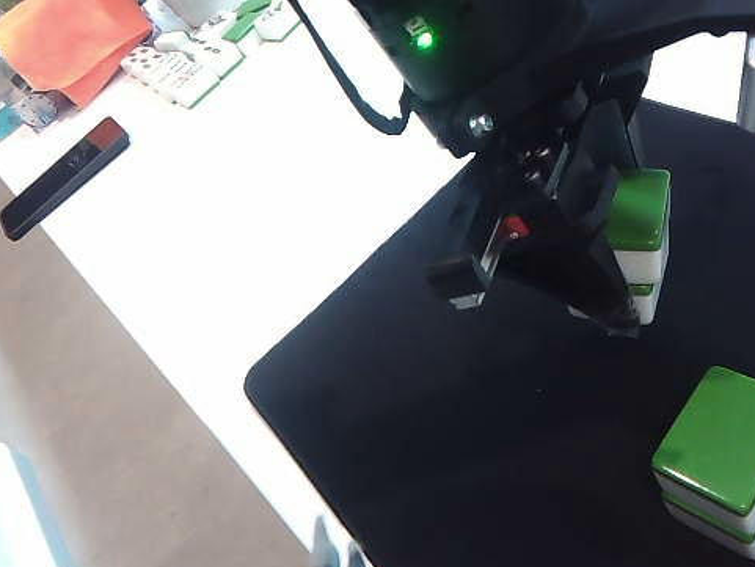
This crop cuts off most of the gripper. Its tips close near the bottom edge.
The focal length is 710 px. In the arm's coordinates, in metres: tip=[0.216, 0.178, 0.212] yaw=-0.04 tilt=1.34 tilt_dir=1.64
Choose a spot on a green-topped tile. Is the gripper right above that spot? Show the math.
Green-topped tile: pixel (722, 448)
Spot straight below the gripper: below the picture
Gap right in the picture ~ 0.052 m
Gap up in the picture ~ 0.082 m
Picture right, in the arm's axes = (cos(yaw), sin(yaw)) = (cos(-0.04), sin(-0.04)) = (0.999, -0.040)
Picture up, in the arm's axes = (-sin(yaw), cos(yaw)) = (0.040, 0.999)
Move = gap right * picture right + gap up * picture up = 0.052 * (0.999, -0.040) + 0.082 * (0.040, 0.999) = (0.055, 0.080) m
Target = tip + move = (0.216, 0.178) + (0.055, 0.080) = (0.271, 0.258) m
Length of the move = sqrt(0.055**2 + 0.080**2) = 0.097 m
Lined up (within 0.02 m)? 0.097 >= 0.02, so no
